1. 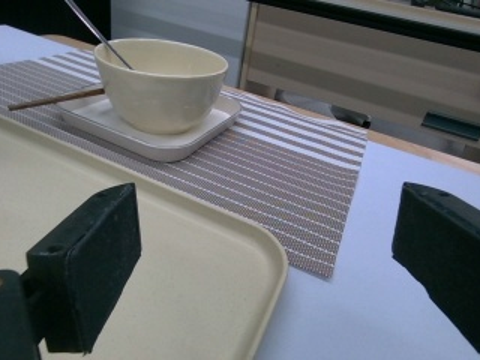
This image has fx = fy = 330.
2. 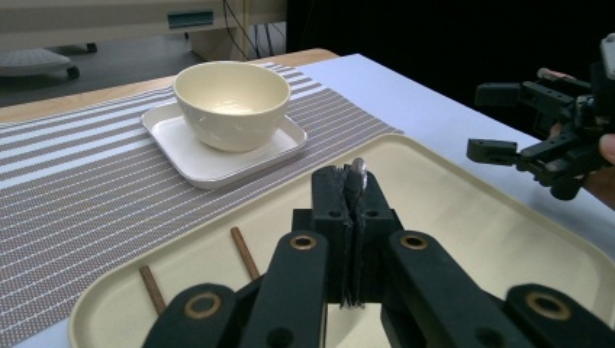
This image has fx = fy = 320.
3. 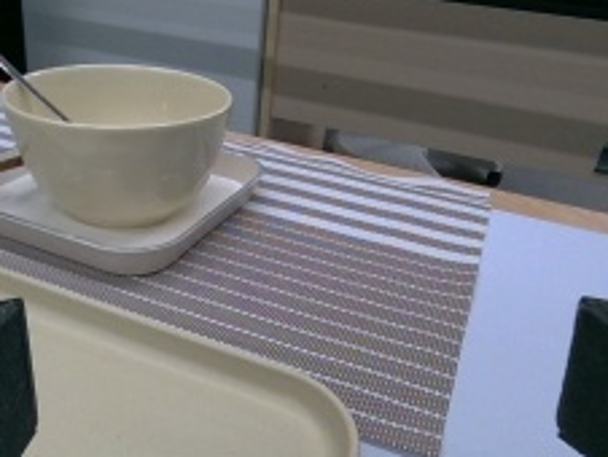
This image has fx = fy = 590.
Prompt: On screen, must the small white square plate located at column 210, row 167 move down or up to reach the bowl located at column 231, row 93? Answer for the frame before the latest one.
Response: up

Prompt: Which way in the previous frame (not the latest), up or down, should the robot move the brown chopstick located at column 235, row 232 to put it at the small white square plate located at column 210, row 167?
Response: up

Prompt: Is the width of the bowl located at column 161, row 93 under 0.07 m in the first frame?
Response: No.

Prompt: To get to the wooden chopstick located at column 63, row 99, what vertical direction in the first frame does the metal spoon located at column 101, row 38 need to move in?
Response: down

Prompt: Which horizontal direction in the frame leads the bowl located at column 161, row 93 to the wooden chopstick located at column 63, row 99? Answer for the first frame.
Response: left

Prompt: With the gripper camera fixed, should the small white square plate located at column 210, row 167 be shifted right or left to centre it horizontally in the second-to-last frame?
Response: right

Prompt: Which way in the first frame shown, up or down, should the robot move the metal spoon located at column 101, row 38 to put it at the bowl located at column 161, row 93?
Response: down

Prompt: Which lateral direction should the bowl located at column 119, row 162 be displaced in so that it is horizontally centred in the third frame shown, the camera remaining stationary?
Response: right

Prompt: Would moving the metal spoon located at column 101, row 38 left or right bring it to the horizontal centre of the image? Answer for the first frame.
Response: right

